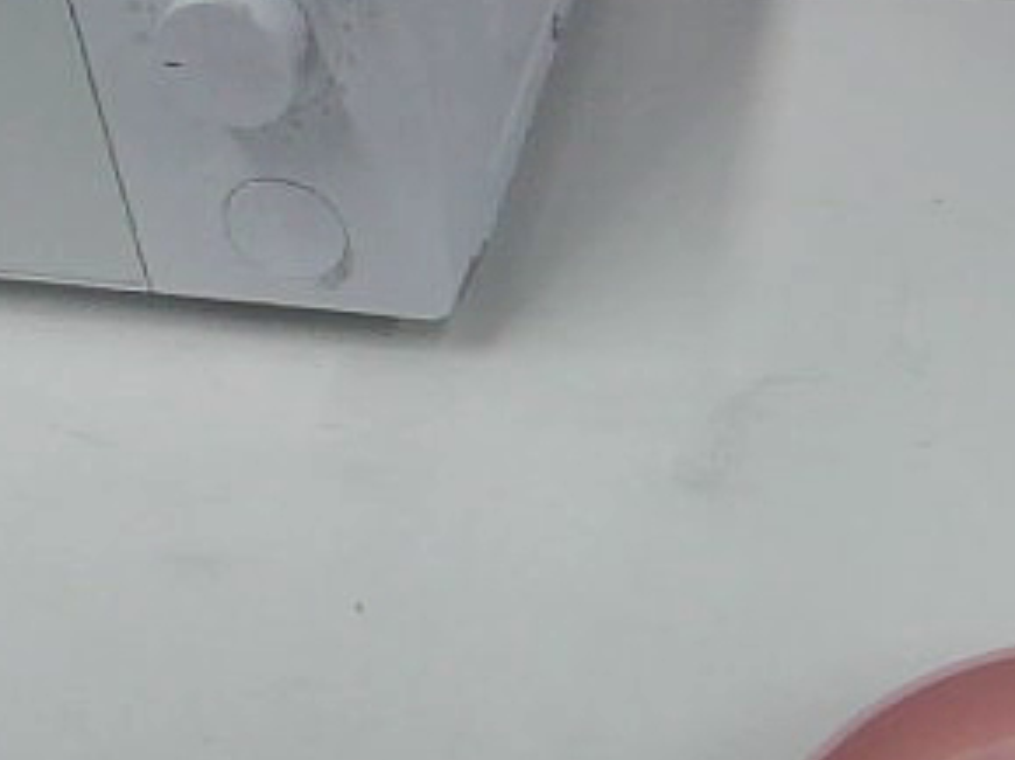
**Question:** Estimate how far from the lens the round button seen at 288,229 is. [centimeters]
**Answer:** 50.7 centimetres.

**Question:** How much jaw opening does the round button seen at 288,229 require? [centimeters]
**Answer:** 3.6 centimetres.

